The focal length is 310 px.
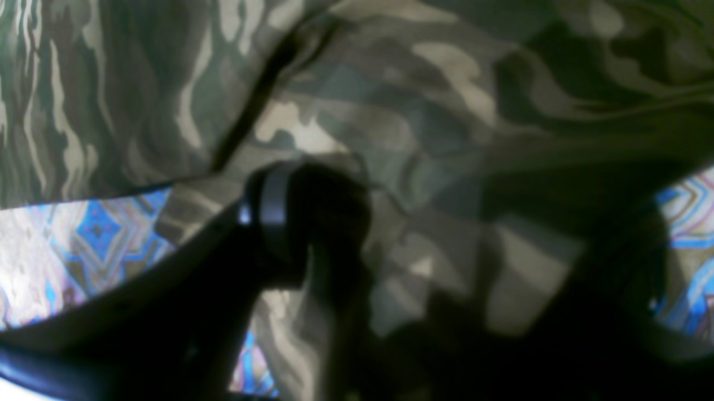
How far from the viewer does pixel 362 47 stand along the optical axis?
0.098 meters

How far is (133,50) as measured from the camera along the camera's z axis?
0.400 ft

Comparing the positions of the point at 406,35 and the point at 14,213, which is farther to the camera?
the point at 14,213

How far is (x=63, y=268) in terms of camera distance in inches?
6.51

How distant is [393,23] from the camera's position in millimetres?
94

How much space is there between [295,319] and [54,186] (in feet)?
0.480

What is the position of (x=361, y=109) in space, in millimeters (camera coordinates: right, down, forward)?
(1, -30, 102)

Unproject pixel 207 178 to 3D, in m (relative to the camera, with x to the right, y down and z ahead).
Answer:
(-0.060, -0.009, 0.122)

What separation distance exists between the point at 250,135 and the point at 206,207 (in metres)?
0.033

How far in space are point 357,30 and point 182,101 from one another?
7.0 cm

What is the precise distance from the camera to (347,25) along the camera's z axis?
3.83 inches

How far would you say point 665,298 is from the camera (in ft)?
0.257

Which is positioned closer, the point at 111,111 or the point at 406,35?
the point at 406,35

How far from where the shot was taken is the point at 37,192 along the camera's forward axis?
0.158m

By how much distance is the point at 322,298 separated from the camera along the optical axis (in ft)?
0.344

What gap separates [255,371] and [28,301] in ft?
0.556

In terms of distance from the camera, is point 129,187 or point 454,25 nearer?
point 454,25

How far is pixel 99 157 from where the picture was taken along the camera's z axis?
13.9cm

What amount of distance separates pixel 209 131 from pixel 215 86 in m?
0.016

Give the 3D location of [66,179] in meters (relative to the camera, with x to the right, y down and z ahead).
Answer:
(-0.144, -0.011, 0.149)

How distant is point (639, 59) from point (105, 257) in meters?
0.225
